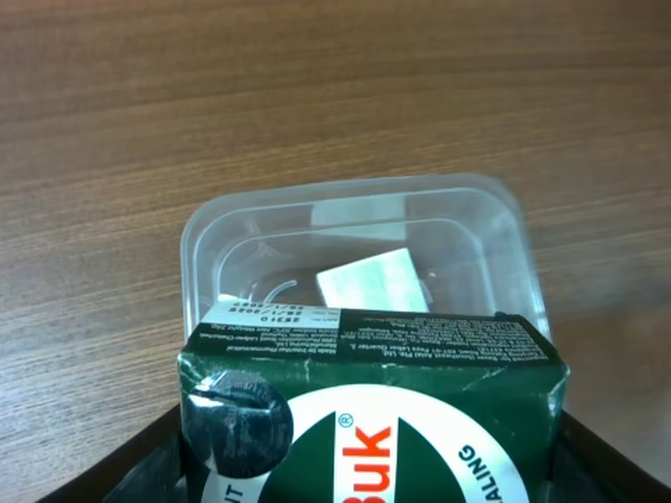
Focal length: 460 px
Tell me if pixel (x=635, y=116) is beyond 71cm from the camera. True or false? false
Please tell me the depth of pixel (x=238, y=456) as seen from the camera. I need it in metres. around 0.072m
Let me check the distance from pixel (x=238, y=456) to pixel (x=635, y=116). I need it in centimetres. around 35.2cm
